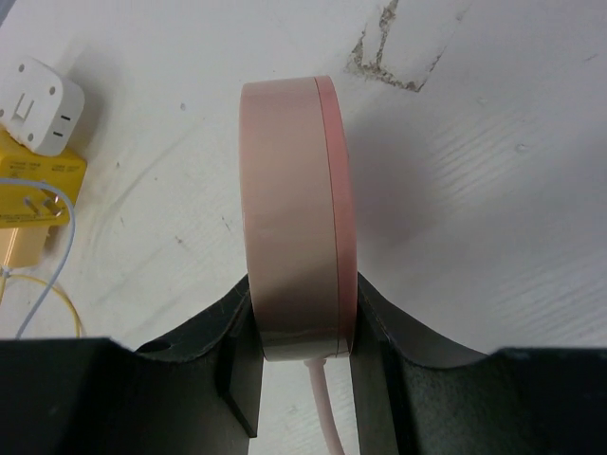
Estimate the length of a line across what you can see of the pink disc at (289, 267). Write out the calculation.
Physical size ≈ 2.7 cm
Opposite edges: (247, 271), (356, 263)
Size in pixels = sqrt((356 - 247)^2 + (271 - 263)^2) = 109 px
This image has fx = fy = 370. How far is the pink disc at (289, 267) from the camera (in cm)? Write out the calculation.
Depth = focal length * physical size / size in pixels = 370 * 2.7 / 109 = 9.2 cm
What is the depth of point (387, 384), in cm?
7.2
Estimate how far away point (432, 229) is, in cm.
18.7
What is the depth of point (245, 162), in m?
0.092
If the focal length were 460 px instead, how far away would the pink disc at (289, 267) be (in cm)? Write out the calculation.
Depth = focal length * physical size / size in pixels = 460 * 2.7 / 109 = 11.4 cm
